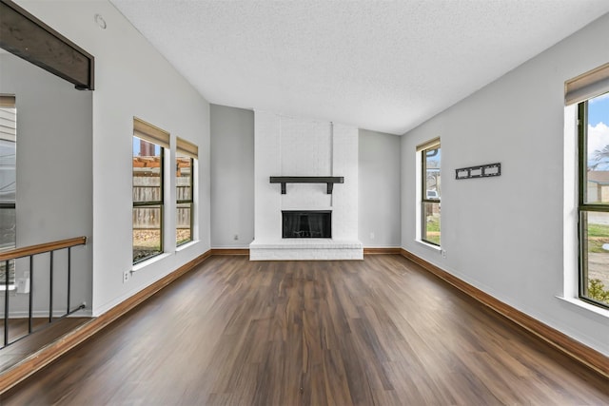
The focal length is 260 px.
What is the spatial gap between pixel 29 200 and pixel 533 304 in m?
4.69

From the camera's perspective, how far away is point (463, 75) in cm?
286

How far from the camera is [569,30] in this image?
203cm

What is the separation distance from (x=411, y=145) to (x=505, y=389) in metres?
4.30

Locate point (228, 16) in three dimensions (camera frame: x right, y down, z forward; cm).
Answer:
(-73, -180, 253)

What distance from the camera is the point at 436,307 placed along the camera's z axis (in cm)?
288

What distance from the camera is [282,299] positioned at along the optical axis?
10.2 ft

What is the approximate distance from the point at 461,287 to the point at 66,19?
4.93m

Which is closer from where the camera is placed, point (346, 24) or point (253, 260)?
point (346, 24)

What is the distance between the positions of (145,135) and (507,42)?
3844mm

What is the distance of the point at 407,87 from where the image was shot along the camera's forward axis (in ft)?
10.8

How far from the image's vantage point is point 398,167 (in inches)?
225

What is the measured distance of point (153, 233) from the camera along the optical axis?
3.68 metres

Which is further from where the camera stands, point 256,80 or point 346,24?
point 256,80

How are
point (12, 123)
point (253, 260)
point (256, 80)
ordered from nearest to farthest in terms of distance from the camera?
point (12, 123) → point (256, 80) → point (253, 260)

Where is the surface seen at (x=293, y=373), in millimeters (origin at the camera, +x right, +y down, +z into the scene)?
(-74, 1159, 1788)

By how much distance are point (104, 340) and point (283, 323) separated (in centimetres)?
151

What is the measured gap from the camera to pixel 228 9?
95.5 inches

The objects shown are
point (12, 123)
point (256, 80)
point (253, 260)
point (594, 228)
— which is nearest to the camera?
point (594, 228)

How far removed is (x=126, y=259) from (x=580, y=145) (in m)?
4.34

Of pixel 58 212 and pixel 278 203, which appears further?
pixel 278 203

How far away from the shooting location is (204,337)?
2.27 meters

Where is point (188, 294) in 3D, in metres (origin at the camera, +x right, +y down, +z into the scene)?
(-1.45, 1.14, 3.29)
